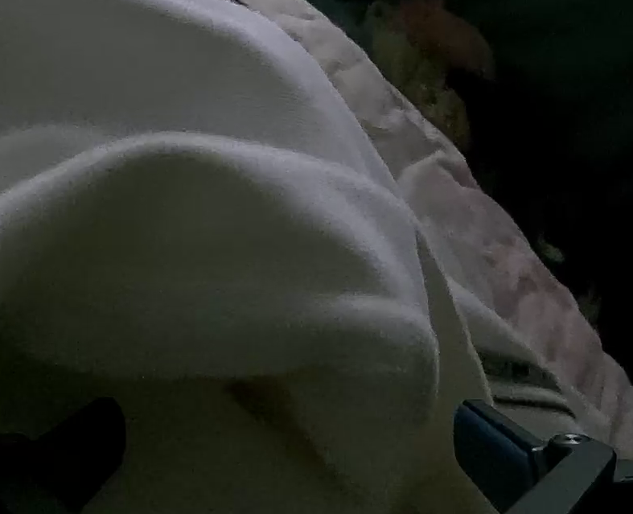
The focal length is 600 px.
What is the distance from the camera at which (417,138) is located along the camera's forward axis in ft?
1.612

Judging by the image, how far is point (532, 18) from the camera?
1435 mm

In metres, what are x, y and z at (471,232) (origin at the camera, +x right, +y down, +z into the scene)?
(0.129, -0.020, 0.488)

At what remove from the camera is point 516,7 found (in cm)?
142.4

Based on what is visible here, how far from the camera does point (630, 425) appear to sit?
0.550 m

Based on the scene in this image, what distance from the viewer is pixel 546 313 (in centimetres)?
53.2

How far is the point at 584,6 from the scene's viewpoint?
139.9 cm

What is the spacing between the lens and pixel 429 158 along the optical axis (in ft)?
1.620

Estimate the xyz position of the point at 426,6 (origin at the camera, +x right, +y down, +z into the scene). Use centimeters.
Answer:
(26.7, -60.2, 133.7)

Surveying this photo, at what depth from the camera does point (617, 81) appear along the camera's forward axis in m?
1.514

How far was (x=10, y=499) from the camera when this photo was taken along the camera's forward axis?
76 millimetres
